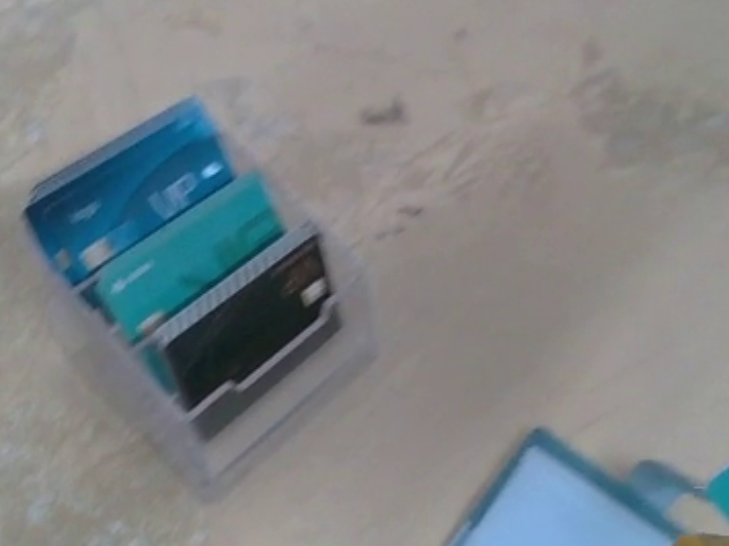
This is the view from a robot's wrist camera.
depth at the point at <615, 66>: 54.0 cm
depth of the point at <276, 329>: 33.5 cm
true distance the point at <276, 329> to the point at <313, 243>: 4.0 cm
